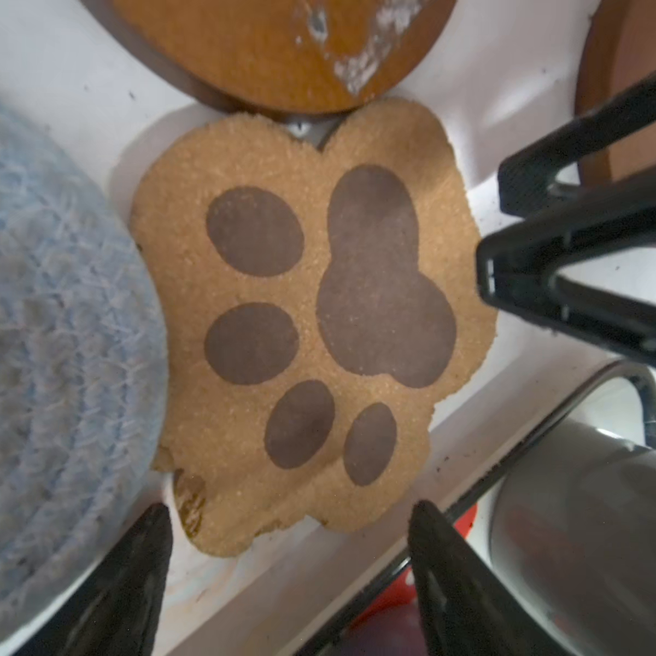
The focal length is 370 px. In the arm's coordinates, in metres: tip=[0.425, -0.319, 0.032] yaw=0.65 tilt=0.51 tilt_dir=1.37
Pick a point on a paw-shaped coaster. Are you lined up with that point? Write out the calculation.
Paw-shaped coaster: pixel (308, 253)
Spot straight below the gripper: (275, 504)
Error right in the image ≈ 0.009 m
Error up in the image ≈ 0.065 m
Image right, in the arm's axes = (cos(yaw), sin(yaw)) = (cos(0.65), sin(0.65)) = (0.796, 0.605)
Image up, in the arm's axes = (-sin(yaw), cos(yaw)) = (-0.605, 0.796)
Move = error right × image right + error up × image up = 0.009 × (0.796, 0.605) + 0.065 × (-0.605, 0.796) = (-0.032, 0.057) m
Goal = tip + move = (0.425, -0.319) + (-0.032, 0.057) = (0.393, -0.262) m
Distance to move = √((-0.032)² + 0.057²) = 0.065 m
Lined up (within 0.02 m)? 0.065 ≥ 0.02, so no
